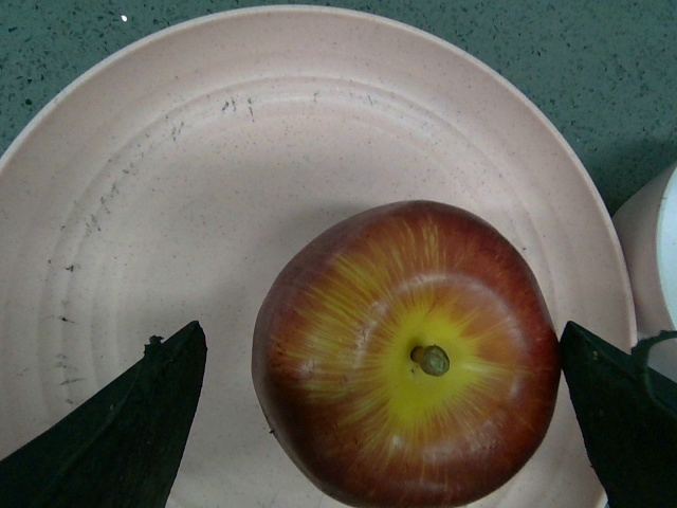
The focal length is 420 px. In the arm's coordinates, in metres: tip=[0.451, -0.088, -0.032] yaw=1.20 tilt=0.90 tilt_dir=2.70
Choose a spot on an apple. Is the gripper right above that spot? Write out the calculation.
Apple: pixel (405, 359)
Going straight down, the gripper lands at: (380, 337)
Offset right in the picture ~ 0.003 m
Offset up in the picture ~ -0.007 m
Picture right, in the arm's axes = (cos(yaw), sin(yaw)) = (cos(1.20), sin(1.20)) = (0.362, 0.932)
Picture up, in the arm's axes = (-sin(yaw), cos(yaw)) = (-0.932, 0.362)
Move = offset right * picture right + offset up * picture up = 0.003 * (0.362, 0.932) + (-0.007) * (-0.932, 0.362) = (0.008, 0.000) m
Goal = tip + move = (0.451, -0.088) + (0.008, 0.000) = (0.459, -0.088) m
Distance to move = sqrt(0.008**2 + 0.000**2) = 0.008 m
Lined up (within 0.02 m)? 0.008 < 0.02, so yes
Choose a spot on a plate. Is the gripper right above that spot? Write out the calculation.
Plate: pixel (165, 185)
Going straight down, the gripper lands at: (380, 337)
Offset right in the picture ~ -0.071 m
Offset up in the picture ~ 0.061 m
Picture right, in the arm's axes = (cos(yaw), sin(yaw)) = (cos(1.20), sin(1.20)) = (0.362, 0.932)
Picture up, in the arm's axes = (-sin(yaw), cos(yaw)) = (-0.932, 0.362)
Move = offset right * picture right + offset up * picture up = -0.071 * (0.362, 0.932) + 0.061 * (-0.932, 0.362) = (-0.083, -0.044) m
Goal = tip + move = (0.451, -0.088) + (-0.083, -0.044) = (0.368, -0.132) m
Distance to move = sqrt((-0.083)**2 + (-0.044)**2) = 0.094 m
Lined up (within 0.02 m)? 0.094 >= 0.02, so no
